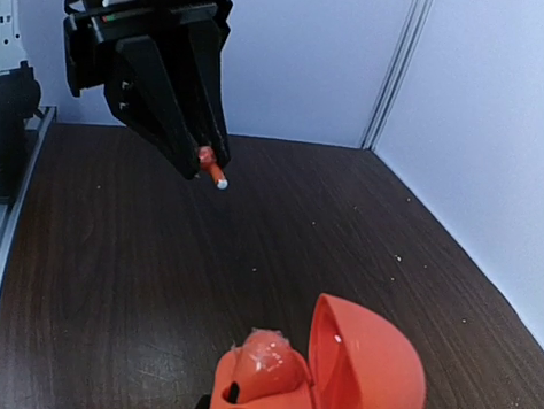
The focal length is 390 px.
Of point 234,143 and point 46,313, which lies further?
point 234,143

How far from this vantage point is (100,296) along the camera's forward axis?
36.3cm

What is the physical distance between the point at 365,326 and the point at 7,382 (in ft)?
1.071

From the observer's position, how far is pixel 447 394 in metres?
0.375

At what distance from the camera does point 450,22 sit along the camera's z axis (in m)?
0.701

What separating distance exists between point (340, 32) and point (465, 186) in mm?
404

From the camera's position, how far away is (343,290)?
18.85 inches

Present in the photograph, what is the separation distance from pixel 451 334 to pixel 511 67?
47.0cm

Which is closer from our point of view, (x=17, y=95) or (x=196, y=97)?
(x=196, y=97)

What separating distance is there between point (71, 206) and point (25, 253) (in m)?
0.103

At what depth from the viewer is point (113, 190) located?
1.676ft

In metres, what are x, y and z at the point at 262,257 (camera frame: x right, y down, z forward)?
(-0.012, 0.067, 0.485)

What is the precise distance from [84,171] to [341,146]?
619mm

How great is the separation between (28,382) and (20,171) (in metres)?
0.316

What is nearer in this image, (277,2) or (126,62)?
(126,62)

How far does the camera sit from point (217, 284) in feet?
1.404

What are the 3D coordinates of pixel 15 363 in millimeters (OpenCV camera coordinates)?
(-223, 140, 269)

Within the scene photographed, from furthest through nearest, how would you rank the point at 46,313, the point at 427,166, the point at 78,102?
the point at 427,166 > the point at 78,102 > the point at 46,313

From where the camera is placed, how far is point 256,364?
0.246 ft

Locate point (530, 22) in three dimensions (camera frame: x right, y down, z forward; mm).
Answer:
(455, -316, 527)

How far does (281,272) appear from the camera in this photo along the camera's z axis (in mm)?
473

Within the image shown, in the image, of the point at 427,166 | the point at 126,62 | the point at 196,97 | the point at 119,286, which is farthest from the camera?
the point at 427,166

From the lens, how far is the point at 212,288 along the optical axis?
420 millimetres
